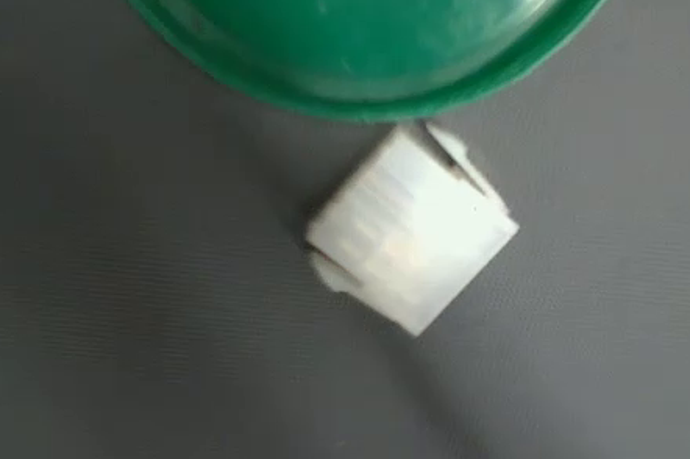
Q1. The lid @ (356, 3) is how far from the camera?
A1. 14.4 centimetres

Q2. Looking at the terminal @ (412, 230), how wide is it?
A2. 2.9 centimetres

Q3. Where along the depth axis is the terminal @ (412, 230), counting from the camera?
A3. 15.1 centimetres

